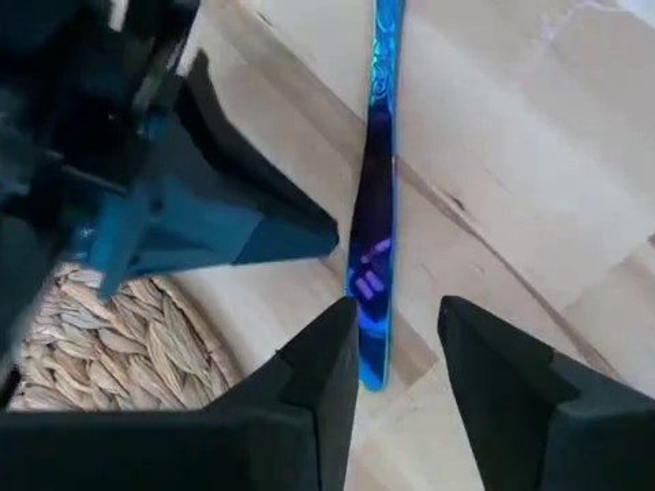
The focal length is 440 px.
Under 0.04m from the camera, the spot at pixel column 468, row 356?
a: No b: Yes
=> a
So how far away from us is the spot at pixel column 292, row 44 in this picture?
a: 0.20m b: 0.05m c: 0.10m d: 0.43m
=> a
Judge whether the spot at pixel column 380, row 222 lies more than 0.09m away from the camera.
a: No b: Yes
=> b
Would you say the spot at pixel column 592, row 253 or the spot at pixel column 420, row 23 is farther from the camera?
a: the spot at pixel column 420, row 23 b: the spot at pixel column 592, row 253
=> a
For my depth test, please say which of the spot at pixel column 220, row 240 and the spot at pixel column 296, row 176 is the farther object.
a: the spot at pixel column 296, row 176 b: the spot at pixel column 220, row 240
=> a
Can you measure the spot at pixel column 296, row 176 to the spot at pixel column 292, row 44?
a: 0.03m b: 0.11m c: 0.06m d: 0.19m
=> c
